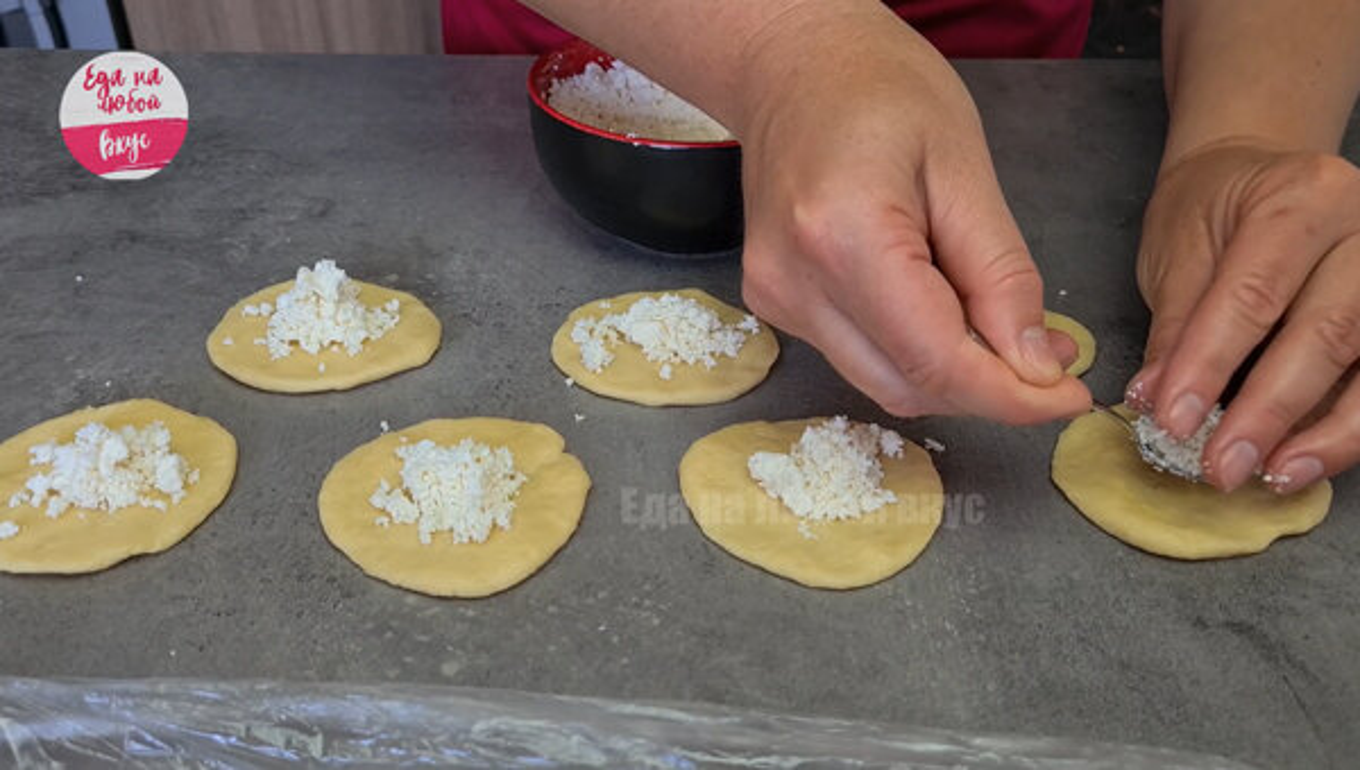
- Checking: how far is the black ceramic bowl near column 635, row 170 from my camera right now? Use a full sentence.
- The range from the camera to the black ceramic bowl near column 635, row 170 is 68.3 cm.
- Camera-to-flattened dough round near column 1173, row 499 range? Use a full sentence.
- In camera coordinates, the flattened dough round near column 1173, row 499 has a depth of 61.7 cm.
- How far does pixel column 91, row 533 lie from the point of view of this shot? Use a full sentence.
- The estimated depth of pixel column 91, row 533 from the camera is 58.9 cm.
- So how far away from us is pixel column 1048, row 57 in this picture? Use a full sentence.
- From the lens, pixel column 1048, row 57 is about 88.3 cm away.
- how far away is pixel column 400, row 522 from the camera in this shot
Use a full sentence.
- Looking through the camera, pixel column 400, row 522 is about 59.9 cm away.
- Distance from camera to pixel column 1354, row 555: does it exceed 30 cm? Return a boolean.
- true
